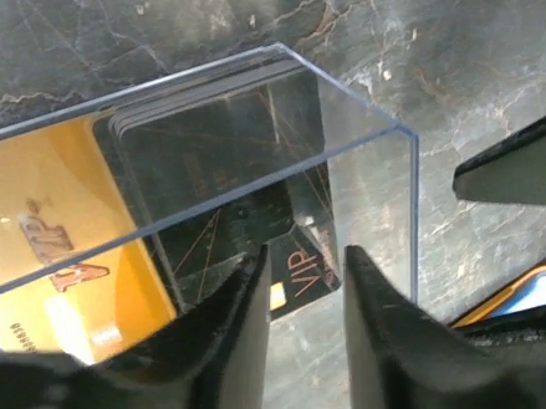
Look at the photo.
The gap from the gripper tips to the credit cards at (214, 189) is around 31 mm.
